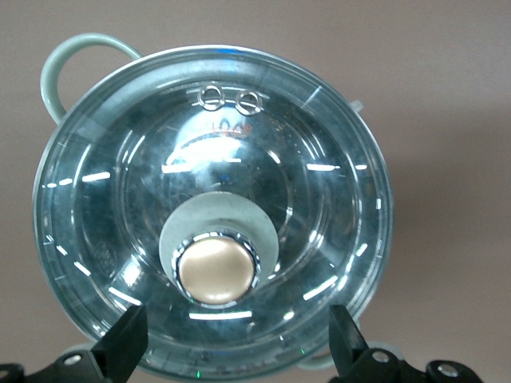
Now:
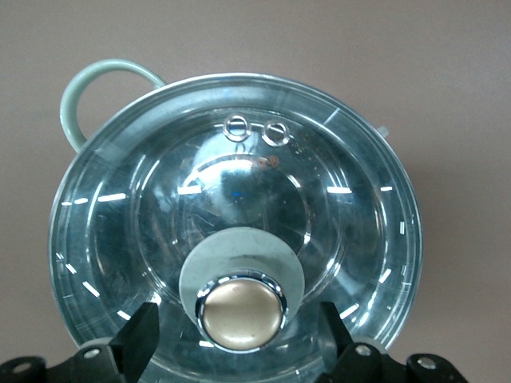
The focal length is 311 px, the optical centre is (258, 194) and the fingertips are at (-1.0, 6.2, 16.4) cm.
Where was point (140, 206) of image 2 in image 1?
[125, 184]
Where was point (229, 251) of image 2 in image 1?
[205, 215]
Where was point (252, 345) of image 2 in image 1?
[227, 299]
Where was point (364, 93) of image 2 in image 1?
[344, 72]
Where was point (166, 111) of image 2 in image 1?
[144, 84]
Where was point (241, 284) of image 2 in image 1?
[216, 242]
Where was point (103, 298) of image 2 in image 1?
[94, 276]
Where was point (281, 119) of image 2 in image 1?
[258, 92]
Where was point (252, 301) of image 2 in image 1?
[226, 258]
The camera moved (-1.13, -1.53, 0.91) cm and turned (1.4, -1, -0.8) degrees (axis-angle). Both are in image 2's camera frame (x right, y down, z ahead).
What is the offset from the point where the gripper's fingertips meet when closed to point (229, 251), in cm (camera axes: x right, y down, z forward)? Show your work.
Same point in image 1: (205, 215)
Lens distortion: small
Without the rotation = (205, 215) rotated by (-1.4, 1, 0.8) degrees = (210, 222)
Disparity in y = 222 - 251 = -29 px
Pixels from centre = 222 - 194 = 28 px
Depth = (focal length * move down - pixels from centre * move ahead) / disparity = (311 * (-1.53) - 28 * 0.91) / (-29) = (-475.83 - 25.48) / (-29) = -501.31 / (-29) = 17.3 cm
Right of the camera = (x - centre x) * depth / focal length = (229 - 258) * 17.3 / 311 = -1.6 cm
Down from the camera = (y - centre y) * depth / focal length = (251 - 194) * 17.3 / 311 = 3.2 cm
Offset = (right, down, depth) - fingertips = (-1.6, 3.2, 17.3) - (-1.0, 6.2, 16.4) = (-0.6, -3.0, 0.9) cm
Between the fingers? no
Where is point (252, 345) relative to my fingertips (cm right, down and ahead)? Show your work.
Same point in image 1: (227, 299)
Lens distortion: small
Without the rotation = (227, 299) rotated by (-1.4, 1, 0.8) degrees = (231, 307)
Disparity in y = 307 - 345 = -38 px
Pixels from centre = 307 - 194 = 113 px
Depth = (focal length * move down - pixels from centre * move ahead) / disparity = (311 * (-1.53) - 113 * 0.91) / (-38) = (-475.83 - 102.83) / (-38) = -578.66 / (-38) = 15.2 cm
Right of the camera = (x - centre x) * depth / focal length = (252 - 258) * 15.2 / 311 = -0.3 cm
Down from the camera = (y - centre y) * depth / focal length = (345 - 194) * 15.2 / 311 = 7.4 cm
Offset = (right, down, depth) - fingertips = (-0.3, 7.4, 15.2) - (-1.0, 6.2, 16.4) = (0.7, 1.2, -1.2) cm
Between the fingers? maybe
